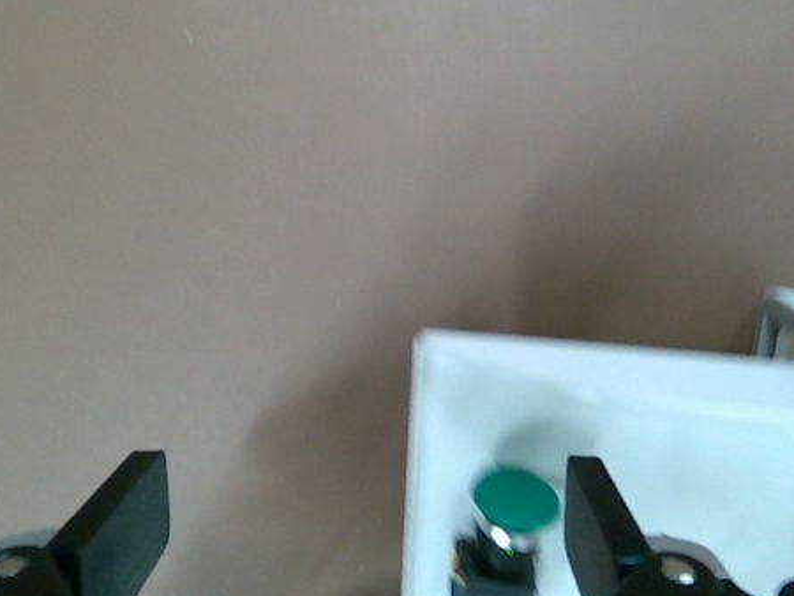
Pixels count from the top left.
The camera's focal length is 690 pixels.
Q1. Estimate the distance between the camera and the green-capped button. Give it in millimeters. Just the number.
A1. 283

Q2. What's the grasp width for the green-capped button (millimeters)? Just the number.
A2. 32

